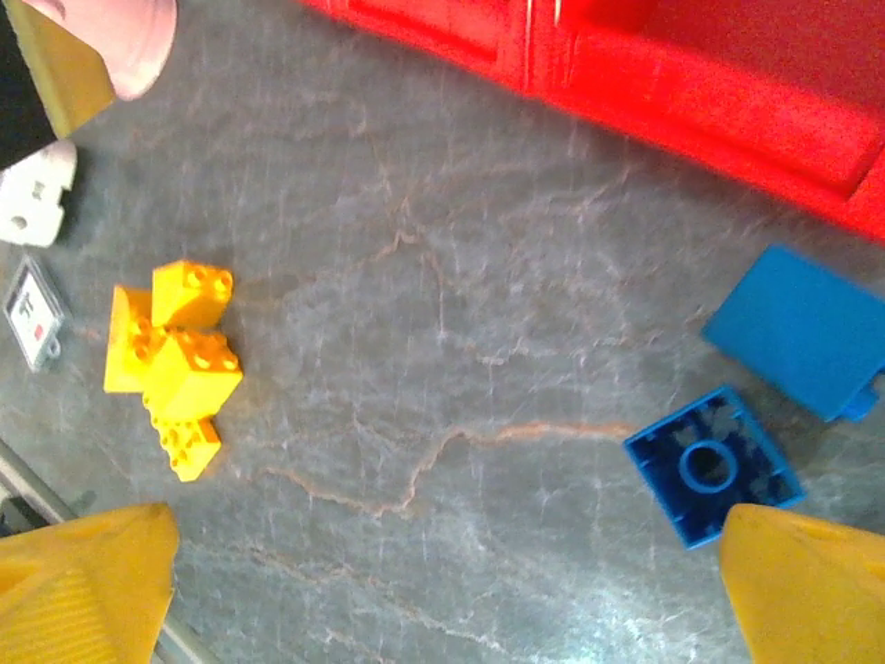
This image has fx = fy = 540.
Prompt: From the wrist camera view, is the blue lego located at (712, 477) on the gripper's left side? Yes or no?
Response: no

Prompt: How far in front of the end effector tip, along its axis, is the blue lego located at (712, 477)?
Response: 45 millimeters or so.

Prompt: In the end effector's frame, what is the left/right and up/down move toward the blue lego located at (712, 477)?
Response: Shift 72 millimeters to the right and 28 millimeters down.

